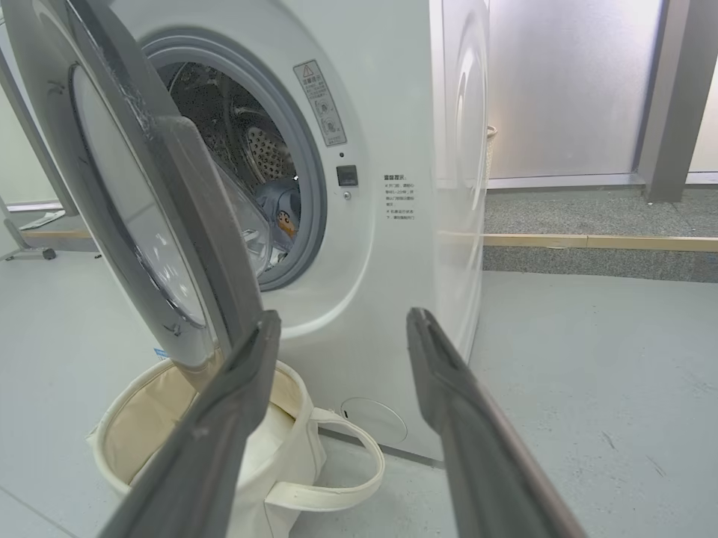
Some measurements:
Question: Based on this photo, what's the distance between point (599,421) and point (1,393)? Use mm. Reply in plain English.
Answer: The distance from point (599,421) to point (1,393) is 1446 mm.

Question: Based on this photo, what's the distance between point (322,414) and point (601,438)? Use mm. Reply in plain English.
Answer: The distance from point (322,414) to point (601,438) is 485 mm.

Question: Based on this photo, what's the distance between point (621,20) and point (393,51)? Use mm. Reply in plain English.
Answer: The distance from point (621,20) to point (393,51) is 1066 mm.

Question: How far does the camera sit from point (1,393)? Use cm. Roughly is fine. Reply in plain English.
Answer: From where the picture was taken, point (1,393) is about 94 cm away.

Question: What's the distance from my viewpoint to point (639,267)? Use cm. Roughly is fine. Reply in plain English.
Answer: The distance between the lens and point (639,267) is 99 cm.

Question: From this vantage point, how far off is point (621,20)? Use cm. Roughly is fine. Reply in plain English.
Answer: The depth of point (621,20) is 99 cm.

